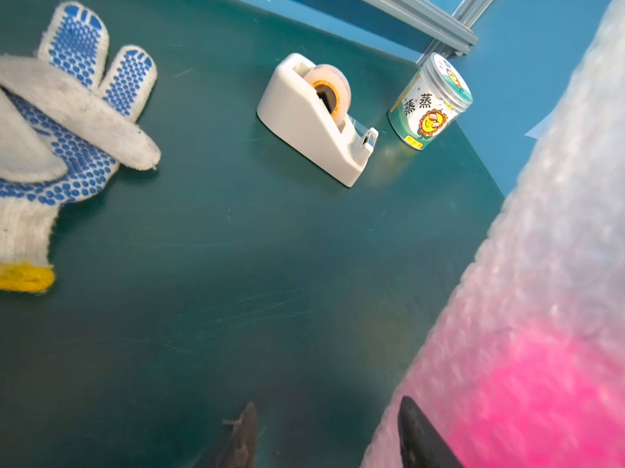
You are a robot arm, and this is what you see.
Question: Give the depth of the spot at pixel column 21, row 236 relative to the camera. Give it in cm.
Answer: Approx. 13 cm.

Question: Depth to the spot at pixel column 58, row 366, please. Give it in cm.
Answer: Approx. 12 cm.

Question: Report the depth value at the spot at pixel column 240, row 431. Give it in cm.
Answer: Approx. 8 cm.

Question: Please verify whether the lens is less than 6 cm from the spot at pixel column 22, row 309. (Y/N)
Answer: N.

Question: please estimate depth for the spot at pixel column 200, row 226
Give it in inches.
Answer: Approx. 7 in.

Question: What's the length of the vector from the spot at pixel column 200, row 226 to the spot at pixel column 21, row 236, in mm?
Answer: Approx. 79 mm.

